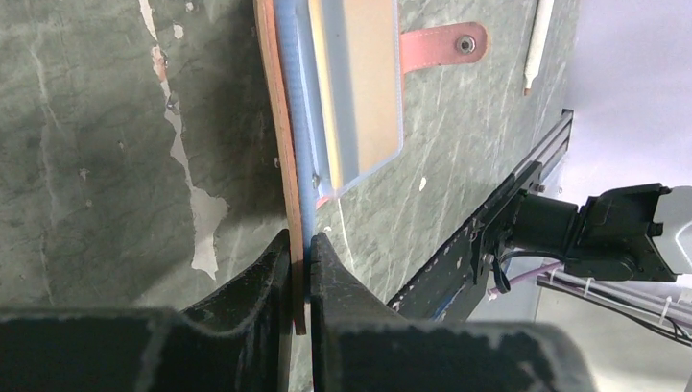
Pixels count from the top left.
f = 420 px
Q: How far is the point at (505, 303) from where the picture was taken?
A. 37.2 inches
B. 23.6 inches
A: B. 23.6 inches
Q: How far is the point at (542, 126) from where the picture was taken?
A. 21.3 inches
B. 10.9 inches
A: A. 21.3 inches
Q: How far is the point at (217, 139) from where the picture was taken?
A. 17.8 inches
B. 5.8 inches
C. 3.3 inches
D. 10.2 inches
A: B. 5.8 inches
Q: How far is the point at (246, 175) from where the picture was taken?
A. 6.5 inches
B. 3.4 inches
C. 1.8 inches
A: A. 6.5 inches
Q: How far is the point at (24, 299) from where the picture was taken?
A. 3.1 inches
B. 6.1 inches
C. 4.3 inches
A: C. 4.3 inches
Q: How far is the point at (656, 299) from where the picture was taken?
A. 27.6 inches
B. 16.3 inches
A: A. 27.6 inches
